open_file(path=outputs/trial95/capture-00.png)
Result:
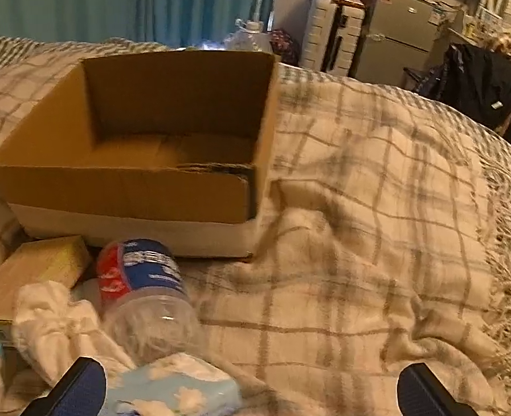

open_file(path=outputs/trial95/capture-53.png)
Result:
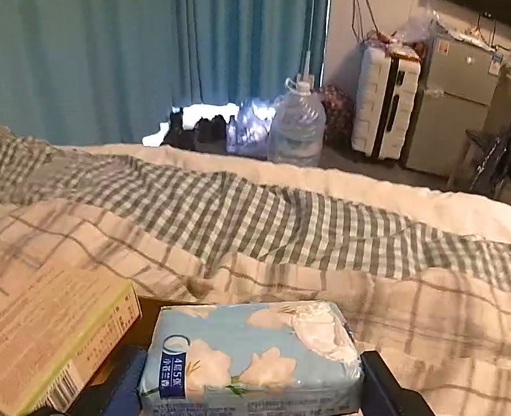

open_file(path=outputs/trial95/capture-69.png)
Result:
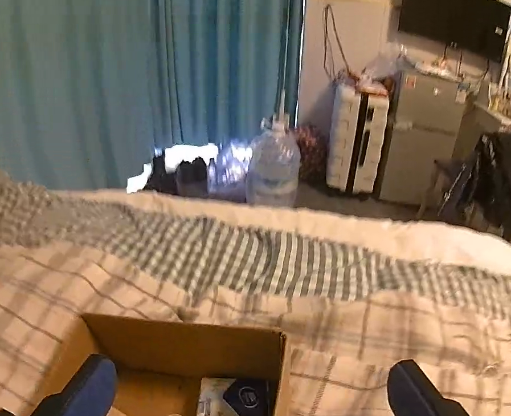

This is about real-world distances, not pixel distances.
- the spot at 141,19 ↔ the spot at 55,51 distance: 82.2 centimetres.
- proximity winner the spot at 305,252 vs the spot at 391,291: The spot at 391,291.
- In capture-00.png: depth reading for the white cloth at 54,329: 17.7 centimetres.
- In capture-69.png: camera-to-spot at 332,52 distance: 204.6 centimetres.
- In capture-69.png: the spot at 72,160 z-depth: 146.8 centimetres.
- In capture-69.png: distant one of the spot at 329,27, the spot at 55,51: The spot at 329,27.
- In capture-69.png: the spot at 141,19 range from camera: 182.7 centimetres.
